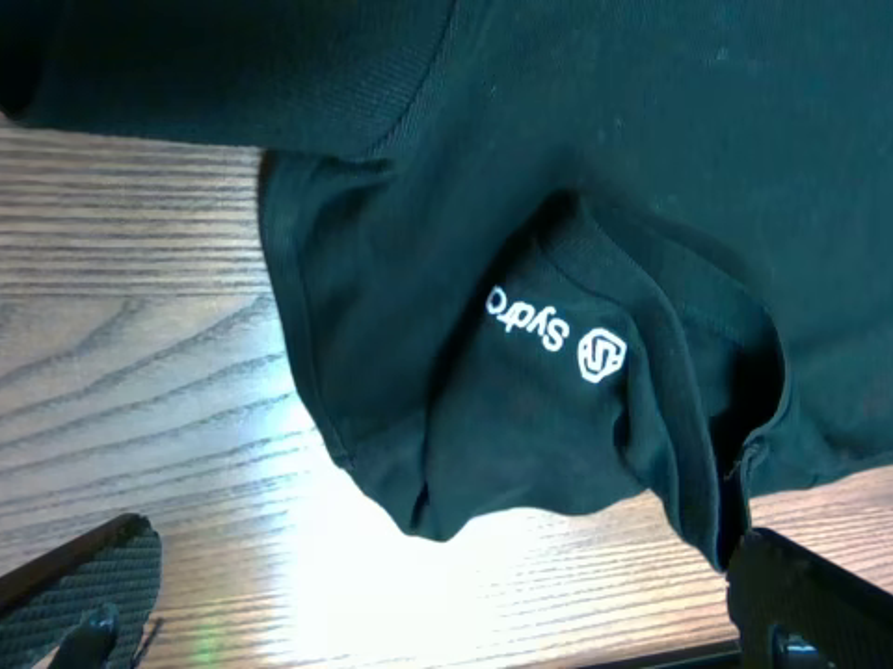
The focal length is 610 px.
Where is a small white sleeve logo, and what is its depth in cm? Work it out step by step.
Location: (601, 346)
Opposite edges: (580, 364), (622, 340)
Apparent span = √((622 - 580)² + (364 - 340)²) = 48 px
True span ≈ 1.4 cm
Depth = focal length · true span / apparent span = 610 · 1.4 / 48 = 17.8 cm
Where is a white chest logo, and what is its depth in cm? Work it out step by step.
Location: (518, 314)
Opposite edges: (488, 300), (566, 336)
Apparent span = √((566 - 488)² + (336 - 300)²) = 86 px
True span ≈ 2.5 cm
Depth = focal length · true span / apparent span = 610 · 2.5 / 86 = 17.7 cm
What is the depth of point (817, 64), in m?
0.163
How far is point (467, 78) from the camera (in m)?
0.145
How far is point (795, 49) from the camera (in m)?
0.160
